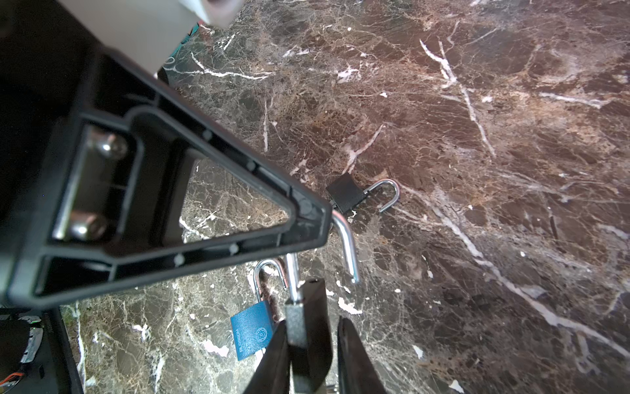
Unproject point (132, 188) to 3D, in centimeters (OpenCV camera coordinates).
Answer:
(-5.3, -0.4, 6.5)

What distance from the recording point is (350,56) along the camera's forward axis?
30.0 centimetres

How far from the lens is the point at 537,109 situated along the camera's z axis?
201mm

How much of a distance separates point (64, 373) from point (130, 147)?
1.161ft

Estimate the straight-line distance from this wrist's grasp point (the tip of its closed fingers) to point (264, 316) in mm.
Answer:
119

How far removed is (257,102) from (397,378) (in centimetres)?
34.0

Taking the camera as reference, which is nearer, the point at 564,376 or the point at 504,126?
the point at 564,376

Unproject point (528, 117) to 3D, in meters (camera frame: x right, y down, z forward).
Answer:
(0.197, -0.075, 0.201)

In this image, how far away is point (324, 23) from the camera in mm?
344

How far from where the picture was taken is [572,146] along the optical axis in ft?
0.597

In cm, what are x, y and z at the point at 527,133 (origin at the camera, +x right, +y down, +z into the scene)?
(19.1, -5.9, 19.6)

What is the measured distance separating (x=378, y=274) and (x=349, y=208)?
0.061 m

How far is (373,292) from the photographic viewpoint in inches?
7.41

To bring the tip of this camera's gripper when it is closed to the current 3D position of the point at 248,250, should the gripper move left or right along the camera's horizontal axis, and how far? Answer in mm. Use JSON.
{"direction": "left", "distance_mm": 19}

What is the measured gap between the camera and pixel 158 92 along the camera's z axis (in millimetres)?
63

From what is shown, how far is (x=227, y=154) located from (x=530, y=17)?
1.161 feet

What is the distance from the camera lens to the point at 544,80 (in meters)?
0.208

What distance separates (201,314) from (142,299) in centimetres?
9.1

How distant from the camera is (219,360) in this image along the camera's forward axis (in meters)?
0.207

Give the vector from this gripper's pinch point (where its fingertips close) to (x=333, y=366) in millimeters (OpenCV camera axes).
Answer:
(18, 71, 83)

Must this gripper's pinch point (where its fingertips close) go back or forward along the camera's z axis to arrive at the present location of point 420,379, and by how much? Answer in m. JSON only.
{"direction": "forward", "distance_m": 0.064}

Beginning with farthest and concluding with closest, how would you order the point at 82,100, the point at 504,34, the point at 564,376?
1. the point at 504,34
2. the point at 564,376
3. the point at 82,100

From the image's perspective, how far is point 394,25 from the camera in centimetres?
29.5

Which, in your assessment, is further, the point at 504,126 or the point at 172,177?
the point at 504,126

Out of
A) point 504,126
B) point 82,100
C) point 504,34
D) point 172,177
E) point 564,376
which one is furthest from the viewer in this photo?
point 504,34

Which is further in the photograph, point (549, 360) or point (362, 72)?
point (362, 72)

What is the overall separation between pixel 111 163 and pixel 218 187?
9.24 inches
